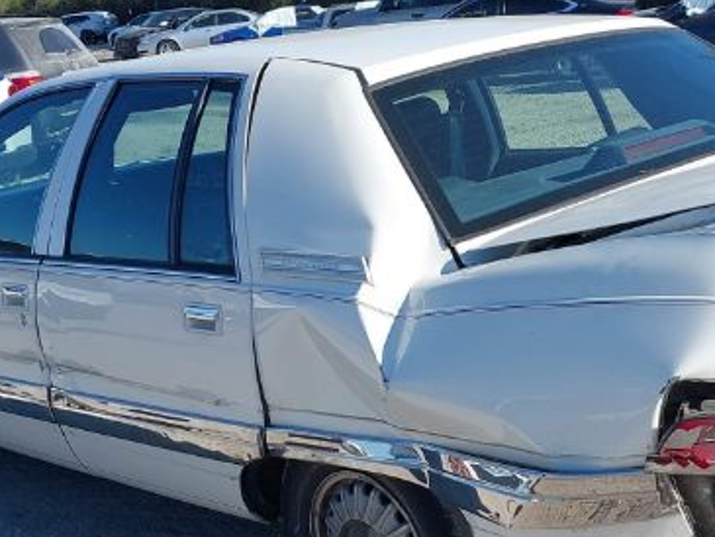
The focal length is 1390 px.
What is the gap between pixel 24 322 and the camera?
4914mm

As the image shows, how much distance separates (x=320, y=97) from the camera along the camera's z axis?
403 cm

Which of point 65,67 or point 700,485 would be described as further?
point 65,67

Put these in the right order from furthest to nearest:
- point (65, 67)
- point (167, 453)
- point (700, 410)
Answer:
point (65, 67) > point (167, 453) > point (700, 410)

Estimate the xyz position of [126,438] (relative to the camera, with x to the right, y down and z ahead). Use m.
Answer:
(-0.76, 0.56, 4.59)

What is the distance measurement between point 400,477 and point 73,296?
1518mm

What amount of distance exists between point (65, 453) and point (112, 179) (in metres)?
1.02

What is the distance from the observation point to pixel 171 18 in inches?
1728

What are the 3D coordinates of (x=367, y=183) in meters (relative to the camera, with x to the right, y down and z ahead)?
(0.03, -0.23, 3.78)

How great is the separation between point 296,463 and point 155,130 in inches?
48.5

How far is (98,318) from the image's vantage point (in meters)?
4.53

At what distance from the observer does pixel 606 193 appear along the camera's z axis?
4017 mm

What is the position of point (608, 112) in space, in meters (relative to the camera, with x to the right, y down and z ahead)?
(0.80, -0.50, 4.44)

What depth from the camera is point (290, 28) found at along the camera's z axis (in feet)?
97.3

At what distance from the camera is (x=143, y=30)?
42.6 m

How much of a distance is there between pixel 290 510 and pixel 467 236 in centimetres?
103

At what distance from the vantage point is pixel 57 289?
4708 mm

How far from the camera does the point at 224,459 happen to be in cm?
421

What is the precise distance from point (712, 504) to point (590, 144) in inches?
60.2

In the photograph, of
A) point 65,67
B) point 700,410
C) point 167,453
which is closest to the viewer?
point 700,410

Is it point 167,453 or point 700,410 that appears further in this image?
point 167,453

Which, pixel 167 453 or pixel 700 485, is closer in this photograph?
pixel 700 485

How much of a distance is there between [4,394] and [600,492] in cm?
269
